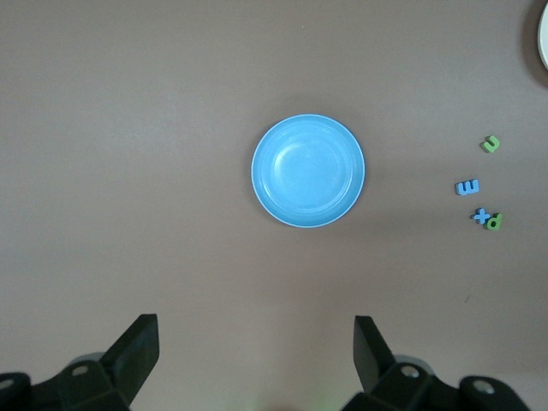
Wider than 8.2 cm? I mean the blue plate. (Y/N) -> Y
